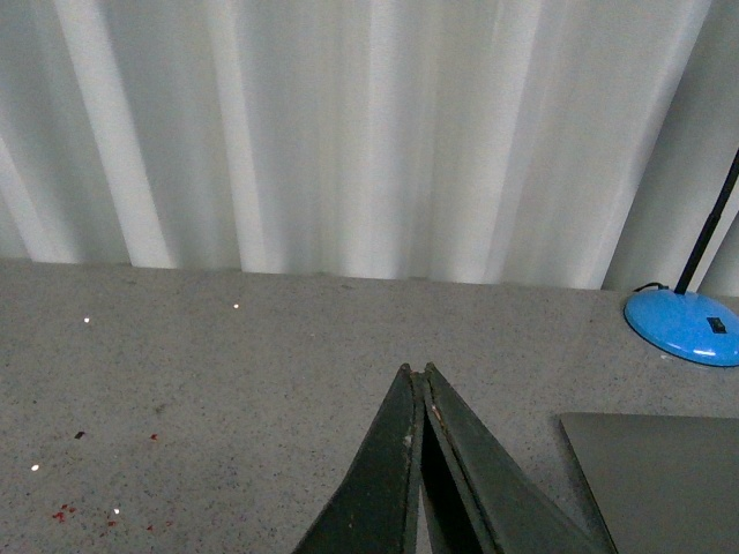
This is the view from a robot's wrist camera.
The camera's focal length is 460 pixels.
Input: The point at (143, 499) is how far from the camera? Answer in metres.
Output: around 0.337 metres
Input: From the camera, how far is the point at (614, 23)? Answer in metres.
Output: around 0.465 metres
Input: distance camera the point at (510, 64)
Answer in metres.
Output: around 0.478 metres
Input: Judging from the image, how far is the point at (607, 171) from the point at (647, 304)? Answer in metres.
Output: around 0.175 metres
Input: Please determine how far apart the point at (143, 499) and the point at (510, 64) are. Answer in metres.
Output: around 0.520 metres
Input: From the camera, how far is the point at (607, 171)? Answer in metres.
Output: around 0.543 metres
Input: Could you estimate how far the point at (283, 121) is from the camera? Answer in metres.
Output: around 0.539 metres
Input: how far away is the point at (389, 194) from the point at (614, 23)
Answer in metres.
Output: around 0.292 metres
